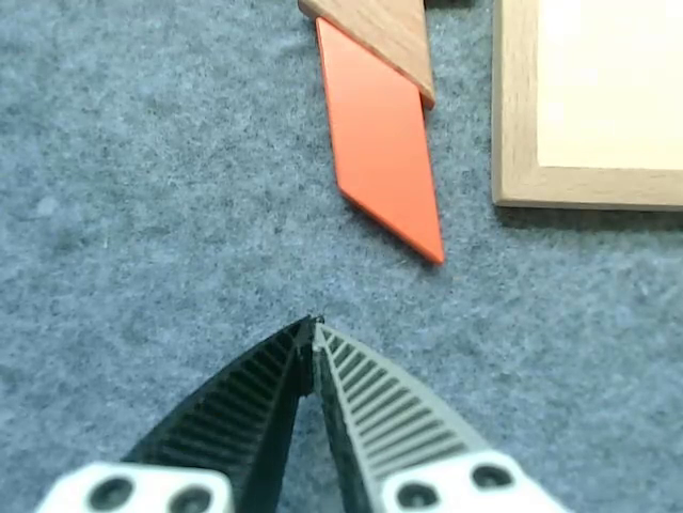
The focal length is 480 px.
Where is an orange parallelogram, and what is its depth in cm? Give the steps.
Position in the image: (380, 150)
Opposite edges: (333, 147), (425, 133)
Size in the image = sqrt((425 - 333)^2 + (147 - 133)^2) = 93 px
Real size: about 2.5 cm
Distance = focal length * real size / size in the image = 480 * 2.5 / 93 = 12.9 cm
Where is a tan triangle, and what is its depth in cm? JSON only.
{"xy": [390, 27], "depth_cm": 13.1}
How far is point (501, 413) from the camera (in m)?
0.132
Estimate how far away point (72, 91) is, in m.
0.139
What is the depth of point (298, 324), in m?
0.128
